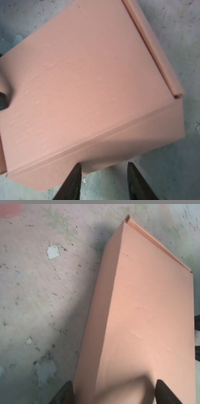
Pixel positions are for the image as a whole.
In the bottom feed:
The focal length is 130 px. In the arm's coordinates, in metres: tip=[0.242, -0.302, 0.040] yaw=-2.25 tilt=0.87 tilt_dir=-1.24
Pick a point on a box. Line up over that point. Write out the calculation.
Box: pixel (144, 304)
Where the gripper would land: (112, 386)
Offset right in the picture ~ 0.023 m
Offset up in the picture ~ 0.057 m
Picture right, in the arm's axes = (cos(yaw), sin(yaw)) = (cos(-2.25), sin(-2.25)) = (-0.628, -0.778)
Picture up, in the arm's axes = (-sin(yaw), cos(yaw)) = (0.778, -0.628)
Move = offset right * picture right + offset up * picture up = 0.023 * (-0.628, -0.778) + 0.057 * (0.778, -0.628) = (0.030, -0.054) m
Goal = tip + move = (0.242, -0.302) + (0.030, -0.054) = (0.272, -0.356) m
Distance to move = sqrt(0.030**2 + (-0.054)**2) = 0.062 m
Lined up before the move (within 0.02 m)? 0.062 >= 0.02, so no
